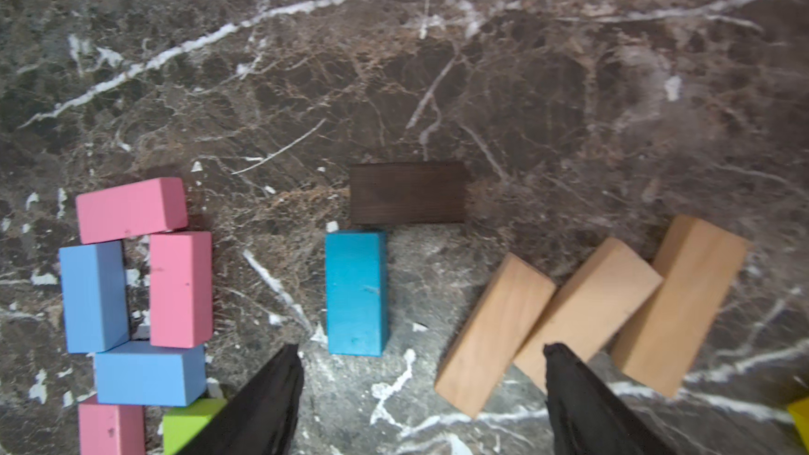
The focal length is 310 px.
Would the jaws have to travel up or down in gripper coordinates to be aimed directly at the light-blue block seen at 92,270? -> down
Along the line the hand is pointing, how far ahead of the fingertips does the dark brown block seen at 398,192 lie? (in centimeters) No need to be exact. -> 8 centimeters
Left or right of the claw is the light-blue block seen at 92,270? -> left
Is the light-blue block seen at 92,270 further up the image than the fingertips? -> yes
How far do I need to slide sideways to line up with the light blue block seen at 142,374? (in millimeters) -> left 163 millimeters
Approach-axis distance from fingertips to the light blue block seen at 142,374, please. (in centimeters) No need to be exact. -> 5 centimeters
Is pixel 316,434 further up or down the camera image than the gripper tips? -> down
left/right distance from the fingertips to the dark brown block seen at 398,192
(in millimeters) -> left 13 millimeters
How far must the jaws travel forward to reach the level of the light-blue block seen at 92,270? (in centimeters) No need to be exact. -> 8 centimeters
